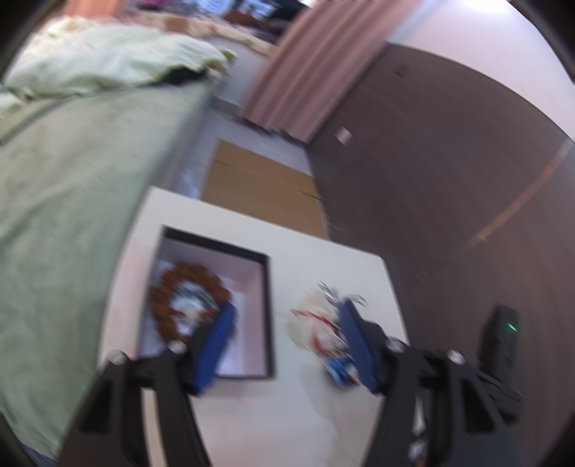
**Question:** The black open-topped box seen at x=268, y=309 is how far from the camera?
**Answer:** 18.9 cm

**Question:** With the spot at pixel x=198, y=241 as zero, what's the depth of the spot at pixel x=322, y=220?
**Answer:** 107.6 cm

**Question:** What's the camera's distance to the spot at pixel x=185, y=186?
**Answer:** 88.2 cm

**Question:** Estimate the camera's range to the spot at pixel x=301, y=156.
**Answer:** 164.5 cm

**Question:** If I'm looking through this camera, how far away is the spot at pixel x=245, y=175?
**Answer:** 113.6 cm

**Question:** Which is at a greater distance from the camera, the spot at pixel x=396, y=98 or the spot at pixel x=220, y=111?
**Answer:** the spot at pixel x=220, y=111

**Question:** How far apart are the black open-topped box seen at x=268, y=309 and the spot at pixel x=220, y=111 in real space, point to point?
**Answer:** 173.5 cm

